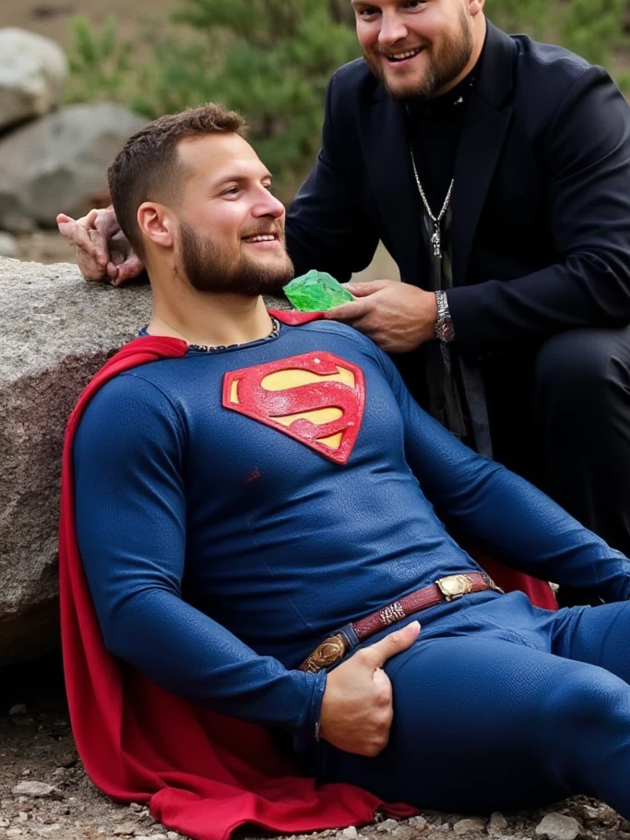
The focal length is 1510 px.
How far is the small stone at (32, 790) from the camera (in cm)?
297.3
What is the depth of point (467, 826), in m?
2.684
